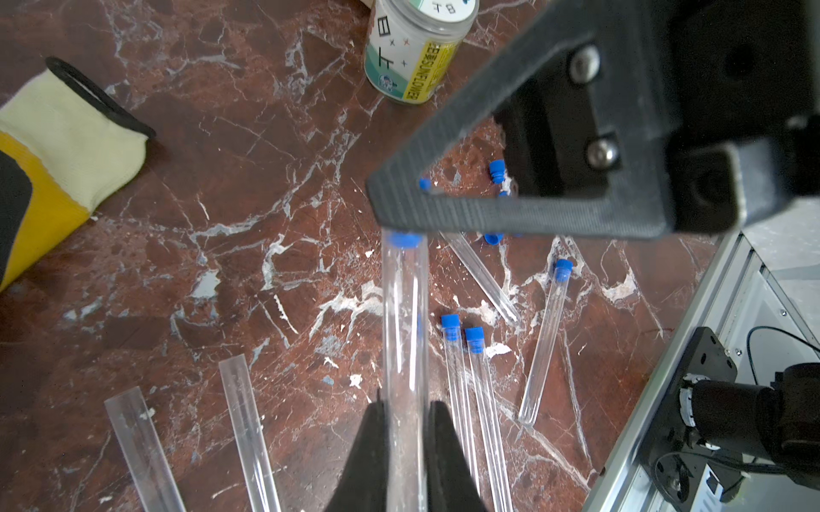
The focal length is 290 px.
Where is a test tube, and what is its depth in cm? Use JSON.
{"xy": [553, 308], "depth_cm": 29.9}
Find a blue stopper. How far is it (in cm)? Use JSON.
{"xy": [562, 265], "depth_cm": 30.3}
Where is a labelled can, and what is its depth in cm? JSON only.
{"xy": [417, 30], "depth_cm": 22.3}
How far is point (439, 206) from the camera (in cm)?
8.1
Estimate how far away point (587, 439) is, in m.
0.280
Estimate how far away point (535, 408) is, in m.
0.265
